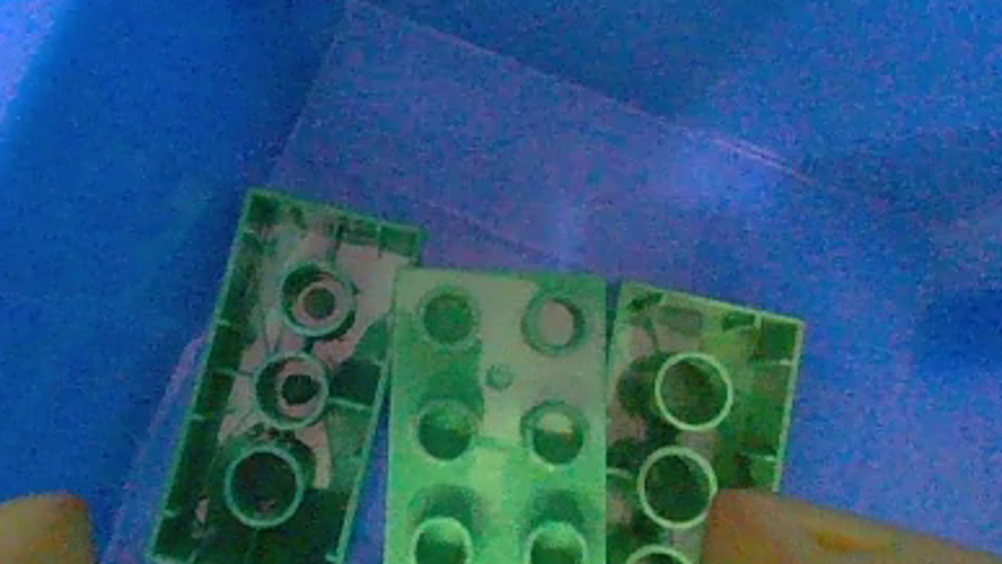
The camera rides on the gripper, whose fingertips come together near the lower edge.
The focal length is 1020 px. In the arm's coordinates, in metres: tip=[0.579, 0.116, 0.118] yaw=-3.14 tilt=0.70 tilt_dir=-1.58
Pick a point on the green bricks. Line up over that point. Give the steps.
Green bricks: pixel (495, 430)
Going straight down, the gripper lands at: (392, 502)
Offset right in the image: about 0.014 m
Offset up in the image: about 0.010 m
Image right, in the arm's axes = (cos(yaw), sin(yaw)) = (cos(-3.14), sin(-3.14)) = (-1.000, -0.002)
Image up, in the arm's axes = (-sin(yaw), cos(yaw)) = (0.002, -1.000)
Move = offset right * image right + offset up * image up = 0.014 * (-1.000, -0.002) + 0.010 * (0.002, -1.000) = (-0.014, -0.010) m
Goal = tip + move = (0.579, 0.116) + (-0.014, -0.010) = (0.565, 0.106) m
Distance to move = sqrt((-0.014)^2 + (-0.010)^2) = 0.017 m
Lined up before moving (within 0.02 m)? 0.017 < 0.02, so yes
